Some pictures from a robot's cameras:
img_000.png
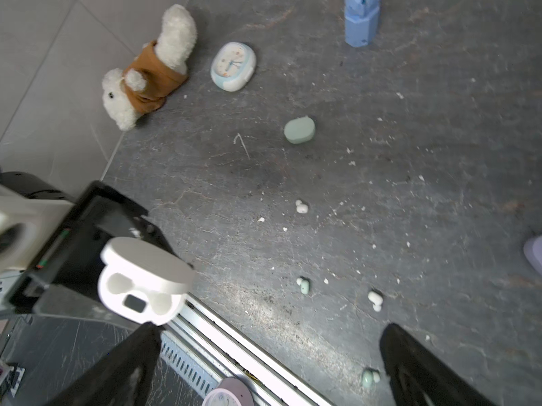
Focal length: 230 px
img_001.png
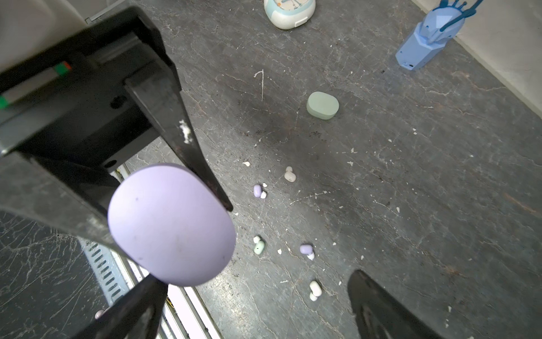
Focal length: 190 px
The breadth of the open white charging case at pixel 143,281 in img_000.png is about 60 millimetres.
